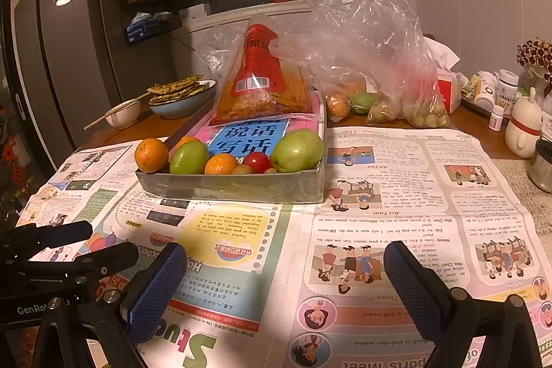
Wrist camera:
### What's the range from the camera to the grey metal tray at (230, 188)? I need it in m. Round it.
I'd say 0.24 m.

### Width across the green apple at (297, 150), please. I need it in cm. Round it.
5 cm or so.

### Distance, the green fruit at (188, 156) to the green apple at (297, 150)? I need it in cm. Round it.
About 12 cm.

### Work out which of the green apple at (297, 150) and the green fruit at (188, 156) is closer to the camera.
The green apple is in front.

